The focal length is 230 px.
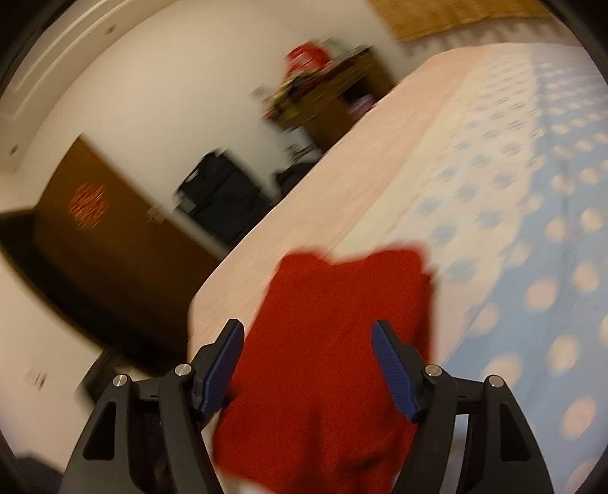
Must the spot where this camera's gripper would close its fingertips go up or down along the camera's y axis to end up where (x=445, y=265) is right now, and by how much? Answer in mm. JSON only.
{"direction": "up", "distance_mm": 32}

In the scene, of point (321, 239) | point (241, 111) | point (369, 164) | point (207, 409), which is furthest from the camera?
point (241, 111)

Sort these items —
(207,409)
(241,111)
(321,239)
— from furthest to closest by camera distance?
(241,111), (321,239), (207,409)

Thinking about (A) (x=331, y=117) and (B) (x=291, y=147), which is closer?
(A) (x=331, y=117)

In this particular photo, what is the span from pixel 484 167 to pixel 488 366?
9.81 inches

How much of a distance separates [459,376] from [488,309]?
0.060 meters

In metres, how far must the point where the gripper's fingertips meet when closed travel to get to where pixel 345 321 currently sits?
0.096

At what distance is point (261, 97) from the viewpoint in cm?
156.3

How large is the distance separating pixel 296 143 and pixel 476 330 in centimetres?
204.9

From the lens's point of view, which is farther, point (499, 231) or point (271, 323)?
point (271, 323)

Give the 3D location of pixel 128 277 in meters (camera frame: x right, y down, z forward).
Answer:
(-1.449, 0.129, 1.491)

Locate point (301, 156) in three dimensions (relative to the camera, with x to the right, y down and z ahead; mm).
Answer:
(-45, -941, 1952)

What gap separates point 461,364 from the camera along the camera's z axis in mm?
137

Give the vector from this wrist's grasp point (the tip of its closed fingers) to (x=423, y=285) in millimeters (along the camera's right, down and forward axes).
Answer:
(106, -15, 65)

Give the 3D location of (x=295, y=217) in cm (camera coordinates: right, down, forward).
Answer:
(-2.3, -8.9, 47.0)

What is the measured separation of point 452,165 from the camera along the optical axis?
26.6 centimetres

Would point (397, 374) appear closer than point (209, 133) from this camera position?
Yes

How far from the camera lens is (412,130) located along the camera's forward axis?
38.6 cm

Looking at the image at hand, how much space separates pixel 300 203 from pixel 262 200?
1.354m

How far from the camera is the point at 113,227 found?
133.6 cm

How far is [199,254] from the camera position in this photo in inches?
69.38

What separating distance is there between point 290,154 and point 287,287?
6.485 ft

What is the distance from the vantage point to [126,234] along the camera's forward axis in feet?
4.645

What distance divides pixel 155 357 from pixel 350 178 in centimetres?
235.0

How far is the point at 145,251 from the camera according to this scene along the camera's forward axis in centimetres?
153.1

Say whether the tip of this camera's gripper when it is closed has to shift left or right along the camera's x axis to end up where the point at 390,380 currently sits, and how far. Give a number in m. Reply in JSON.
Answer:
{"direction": "right", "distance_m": 0.036}

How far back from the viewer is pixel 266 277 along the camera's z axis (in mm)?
388
